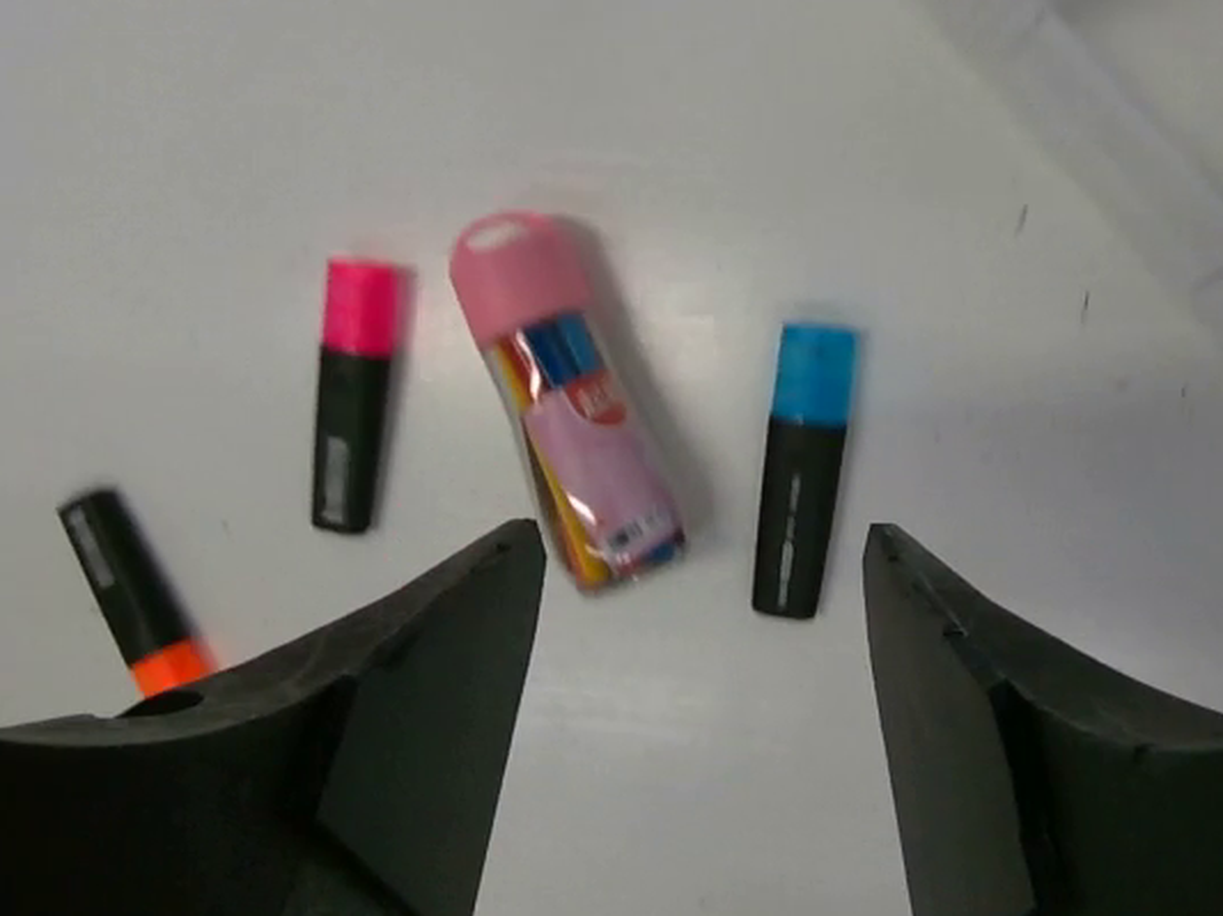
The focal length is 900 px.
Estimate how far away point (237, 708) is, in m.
0.072
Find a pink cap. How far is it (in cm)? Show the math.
Position in the image: (517, 274)
Endpoints: (458, 293), (575, 246)
Size in pixels = sqrt((575 - 458)^2 + (293 - 246)^2) = 126 px
Real size ≈ 4.2 cm
Depth = focal length * real size / size in pixels = 900 * 4.2 / 126 = 30.0 cm
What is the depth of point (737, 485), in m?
0.328
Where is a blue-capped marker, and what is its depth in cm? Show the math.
Position in the image: (801, 444)
Endpoints: (780, 616), (822, 325)
Size in pixels = sqrt((822 - 780)^2 + (616 - 325)^2) = 294 px
Real size ≈ 10.3 cm
Depth = focal length * real size / size in pixels = 900 * 10.3 / 294 = 31.5 cm
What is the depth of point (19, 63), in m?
0.355
